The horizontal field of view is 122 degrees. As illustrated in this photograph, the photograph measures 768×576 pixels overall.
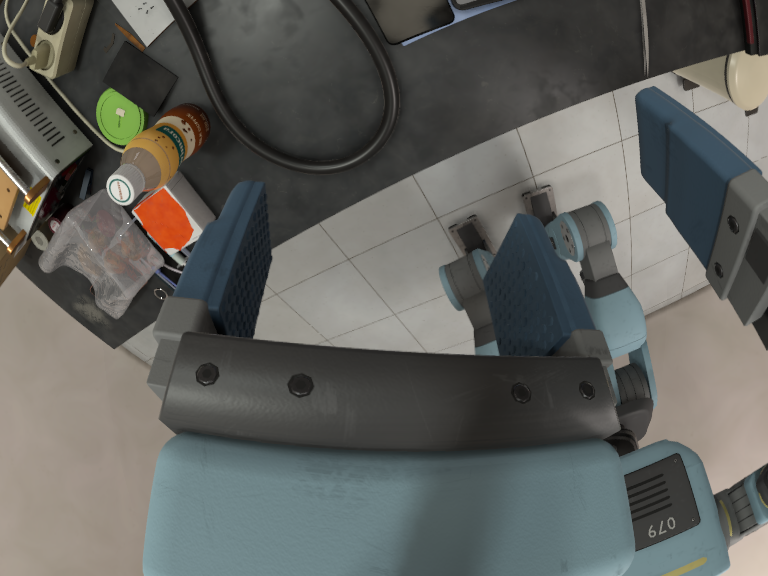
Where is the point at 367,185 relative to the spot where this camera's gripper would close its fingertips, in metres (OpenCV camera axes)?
(-0.021, -0.100, 0.276)

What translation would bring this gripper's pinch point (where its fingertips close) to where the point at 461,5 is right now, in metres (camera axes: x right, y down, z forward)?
(0.070, -0.242, 0.127)

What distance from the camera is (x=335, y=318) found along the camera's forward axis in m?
1.714

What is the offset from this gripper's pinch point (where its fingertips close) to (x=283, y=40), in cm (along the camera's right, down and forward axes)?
(-9.9, -22.1, 15.3)

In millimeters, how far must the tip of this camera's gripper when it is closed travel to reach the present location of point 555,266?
60

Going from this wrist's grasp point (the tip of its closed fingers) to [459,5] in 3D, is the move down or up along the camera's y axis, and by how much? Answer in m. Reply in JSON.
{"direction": "up", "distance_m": 0.243}

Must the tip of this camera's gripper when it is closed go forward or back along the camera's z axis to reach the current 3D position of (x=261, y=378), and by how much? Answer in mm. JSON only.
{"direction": "back", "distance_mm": 69}

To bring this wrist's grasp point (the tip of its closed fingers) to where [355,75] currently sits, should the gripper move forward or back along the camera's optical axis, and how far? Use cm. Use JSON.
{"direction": "forward", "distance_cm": 18.5}

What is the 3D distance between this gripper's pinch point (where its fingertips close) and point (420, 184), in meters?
1.154

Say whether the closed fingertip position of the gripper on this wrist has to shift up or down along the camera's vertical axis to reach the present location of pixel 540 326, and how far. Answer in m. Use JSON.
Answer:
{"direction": "down", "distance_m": 0.031}

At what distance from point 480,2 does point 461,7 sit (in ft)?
0.064

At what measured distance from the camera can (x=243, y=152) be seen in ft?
1.204

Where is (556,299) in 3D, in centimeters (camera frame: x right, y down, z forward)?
(5.0, 0.3, 9.6)

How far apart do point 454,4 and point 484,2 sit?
0.096 ft

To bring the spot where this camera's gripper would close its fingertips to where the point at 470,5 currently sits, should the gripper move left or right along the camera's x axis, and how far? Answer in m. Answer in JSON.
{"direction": "right", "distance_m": 0.079}

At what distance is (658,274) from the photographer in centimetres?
156.0

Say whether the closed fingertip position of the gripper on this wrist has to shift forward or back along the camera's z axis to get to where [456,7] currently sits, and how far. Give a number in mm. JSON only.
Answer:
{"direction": "forward", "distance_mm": 128}

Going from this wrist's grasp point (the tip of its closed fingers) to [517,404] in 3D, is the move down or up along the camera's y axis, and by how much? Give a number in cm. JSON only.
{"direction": "down", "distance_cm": 4.2}

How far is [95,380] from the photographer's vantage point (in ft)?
5.307
